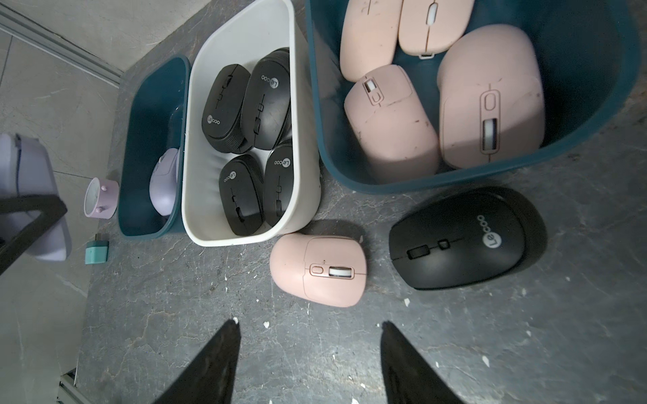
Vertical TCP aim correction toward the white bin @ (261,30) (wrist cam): up
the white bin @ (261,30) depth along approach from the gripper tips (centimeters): 26.3
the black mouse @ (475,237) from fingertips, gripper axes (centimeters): right by 10.8; up by 0.1; forward by 6.3
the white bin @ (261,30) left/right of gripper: left
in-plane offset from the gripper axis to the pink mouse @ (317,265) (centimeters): right by 0.4; down by 4.9
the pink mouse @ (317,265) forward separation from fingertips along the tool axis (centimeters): 9.4
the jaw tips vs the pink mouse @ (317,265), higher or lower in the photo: lower
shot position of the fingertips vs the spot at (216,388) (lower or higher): higher
